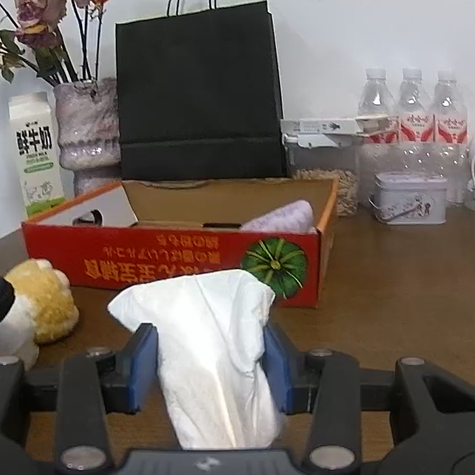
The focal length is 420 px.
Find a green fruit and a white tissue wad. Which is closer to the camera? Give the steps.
Green fruit: pixel (276, 261), depth ≈ 35.2 cm
White tissue wad: pixel (210, 320), depth ≈ 14.1 cm
Depths: 14.1 < 35.2
Closer to the camera: white tissue wad
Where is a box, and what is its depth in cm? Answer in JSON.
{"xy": [118, 235], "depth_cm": 39.9}
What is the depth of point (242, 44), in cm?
55.7
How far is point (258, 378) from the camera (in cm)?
12.3
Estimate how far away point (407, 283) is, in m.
0.381
